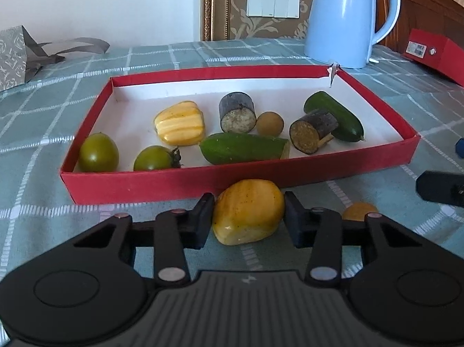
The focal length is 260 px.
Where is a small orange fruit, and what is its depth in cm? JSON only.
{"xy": [358, 211], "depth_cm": 15.7}
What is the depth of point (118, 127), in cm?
25.4
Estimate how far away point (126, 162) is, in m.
0.208
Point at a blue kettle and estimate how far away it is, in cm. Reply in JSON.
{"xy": [345, 14], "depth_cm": 46.1}
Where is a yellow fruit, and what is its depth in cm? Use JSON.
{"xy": [248, 216], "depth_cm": 13.0}
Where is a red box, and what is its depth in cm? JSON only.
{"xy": [448, 59], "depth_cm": 50.6}
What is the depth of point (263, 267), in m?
0.140
